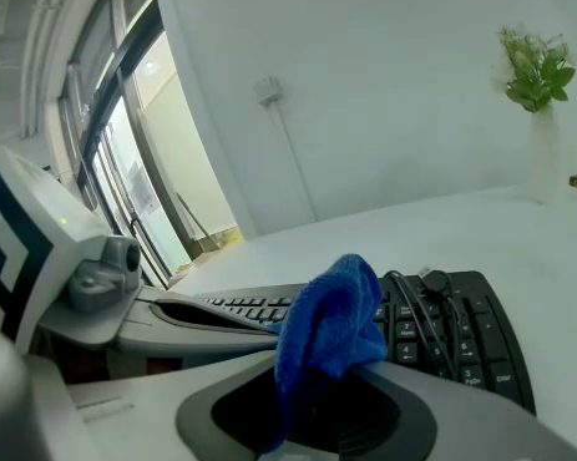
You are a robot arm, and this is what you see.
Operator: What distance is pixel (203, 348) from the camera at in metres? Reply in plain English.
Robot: The camera is 0.081 m from pixel (203, 348).
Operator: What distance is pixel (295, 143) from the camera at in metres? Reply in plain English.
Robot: The camera is 0.666 m from pixel (295, 143).
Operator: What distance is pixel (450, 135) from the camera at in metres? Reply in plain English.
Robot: The camera is 0.435 m from pixel (450, 135).
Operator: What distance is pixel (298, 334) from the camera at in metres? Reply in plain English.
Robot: The camera is 0.068 m from pixel (298, 334).
